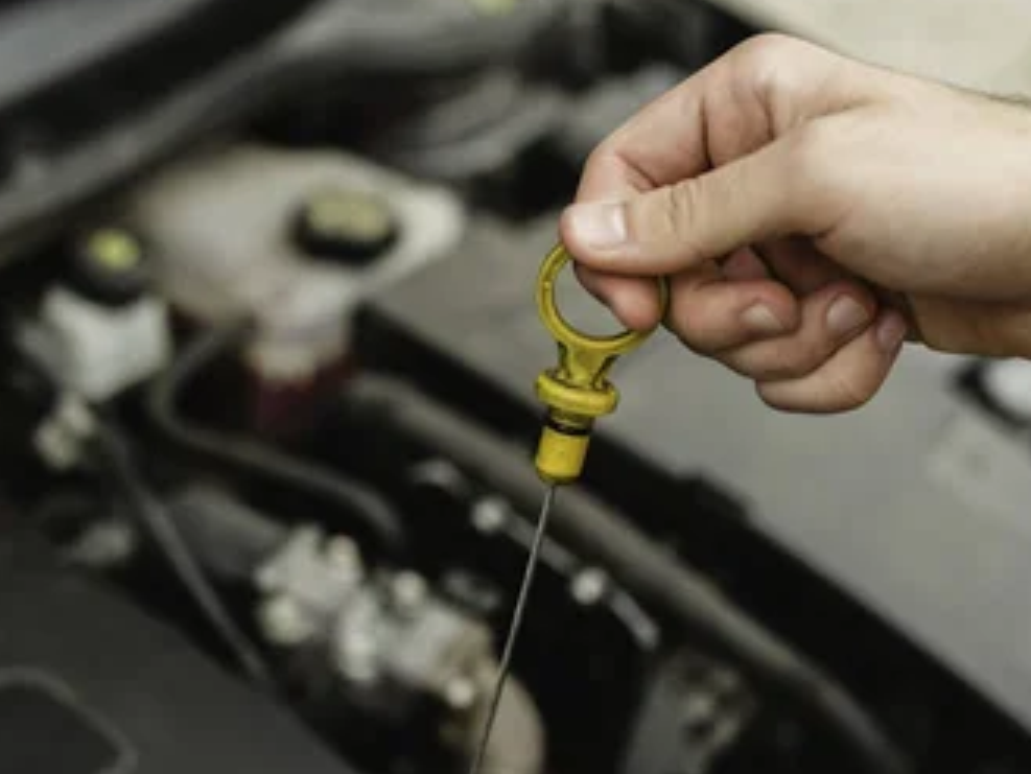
Q1. So how long's the yellow dipstick handle?
A) 6 cm
B) 3 cm
A1. A

Q2. How far back from the lens is the yellow dipstick handle?
A) 76 cm
B) 39 cm
A2. A

